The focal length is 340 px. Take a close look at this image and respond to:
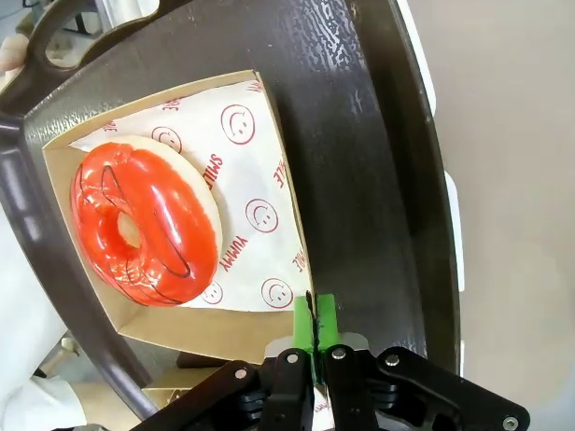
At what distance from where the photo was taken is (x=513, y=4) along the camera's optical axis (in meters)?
0.267

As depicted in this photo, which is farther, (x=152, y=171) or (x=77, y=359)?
(x=77, y=359)

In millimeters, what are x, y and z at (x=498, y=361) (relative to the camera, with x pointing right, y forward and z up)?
(361, 461, -248)

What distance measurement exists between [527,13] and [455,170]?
0.715ft

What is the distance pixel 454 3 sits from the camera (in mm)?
287

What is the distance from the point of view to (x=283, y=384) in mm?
90

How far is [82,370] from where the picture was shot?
2.631 meters

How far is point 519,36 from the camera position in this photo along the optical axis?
11.09 inches

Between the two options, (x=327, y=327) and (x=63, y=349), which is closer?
(x=327, y=327)

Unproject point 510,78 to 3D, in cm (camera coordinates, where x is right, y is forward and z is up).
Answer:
(25.4, 30.5, 15.6)

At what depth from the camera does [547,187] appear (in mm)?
341

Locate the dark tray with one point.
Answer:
(361, 147)

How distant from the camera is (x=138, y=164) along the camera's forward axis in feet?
0.473

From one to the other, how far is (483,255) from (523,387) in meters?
0.347

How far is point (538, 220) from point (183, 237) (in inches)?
17.07

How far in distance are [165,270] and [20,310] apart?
0.427m

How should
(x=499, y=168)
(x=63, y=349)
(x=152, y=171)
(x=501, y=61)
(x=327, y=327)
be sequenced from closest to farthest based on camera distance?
1. (x=327, y=327)
2. (x=152, y=171)
3. (x=501, y=61)
4. (x=499, y=168)
5. (x=63, y=349)

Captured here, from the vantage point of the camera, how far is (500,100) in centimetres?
31.8
